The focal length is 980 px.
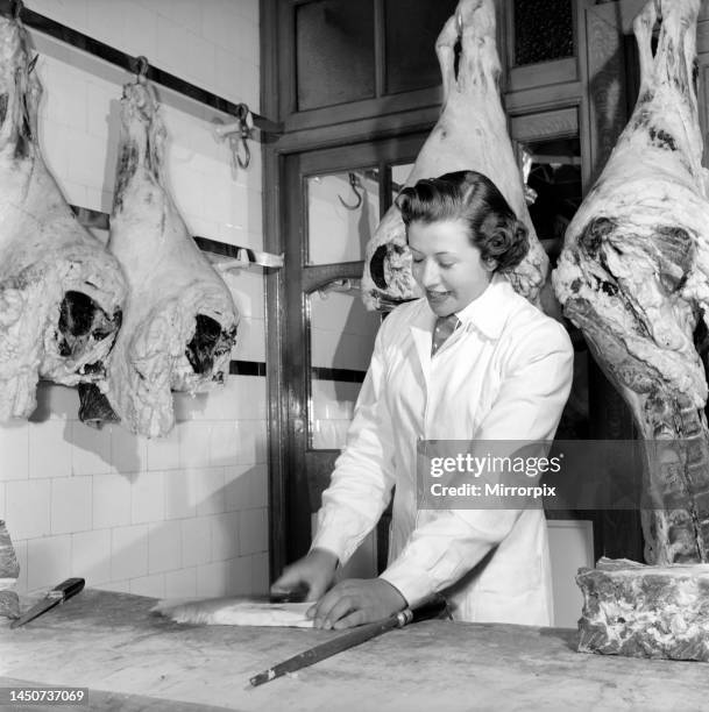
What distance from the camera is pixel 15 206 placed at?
285 cm

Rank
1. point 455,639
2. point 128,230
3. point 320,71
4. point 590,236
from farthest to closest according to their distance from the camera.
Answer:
point 320,71
point 128,230
point 590,236
point 455,639

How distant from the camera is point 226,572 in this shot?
13.1ft

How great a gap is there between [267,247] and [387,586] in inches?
99.6

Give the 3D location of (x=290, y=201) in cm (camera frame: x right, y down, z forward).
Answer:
(-28, -67, 427)

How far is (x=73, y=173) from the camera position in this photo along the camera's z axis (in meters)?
3.36

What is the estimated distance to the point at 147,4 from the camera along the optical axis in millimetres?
3758

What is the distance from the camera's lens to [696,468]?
2662mm

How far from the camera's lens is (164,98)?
3.78 metres

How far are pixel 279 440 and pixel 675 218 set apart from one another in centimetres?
217

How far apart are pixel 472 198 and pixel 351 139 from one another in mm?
1837

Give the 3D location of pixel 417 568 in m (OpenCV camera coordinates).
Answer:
(0.13, 0.44, 2.03)

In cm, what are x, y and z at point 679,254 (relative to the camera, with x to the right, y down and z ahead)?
(84, -26, 255)

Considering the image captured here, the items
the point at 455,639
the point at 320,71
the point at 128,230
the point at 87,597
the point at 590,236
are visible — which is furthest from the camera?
the point at 320,71

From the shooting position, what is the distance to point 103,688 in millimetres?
1431

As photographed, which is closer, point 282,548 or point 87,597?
point 87,597

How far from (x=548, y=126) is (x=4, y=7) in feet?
6.22

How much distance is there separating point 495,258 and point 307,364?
1.89 metres

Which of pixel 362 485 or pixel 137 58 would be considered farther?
pixel 137 58

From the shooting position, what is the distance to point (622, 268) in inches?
103

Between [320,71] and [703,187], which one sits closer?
[703,187]

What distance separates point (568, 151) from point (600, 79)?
271 mm

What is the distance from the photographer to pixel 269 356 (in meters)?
4.23
